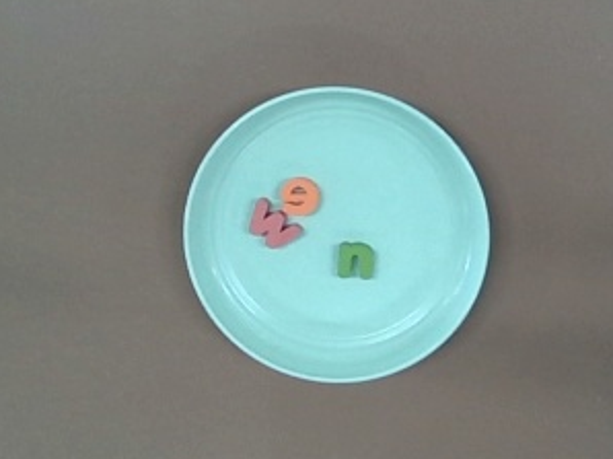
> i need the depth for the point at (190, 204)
20.5 in
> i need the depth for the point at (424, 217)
20.7 in
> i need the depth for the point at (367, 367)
21.5 in
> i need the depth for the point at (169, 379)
23.1 in
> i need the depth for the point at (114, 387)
23.4 in
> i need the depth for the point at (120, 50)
20.8 in
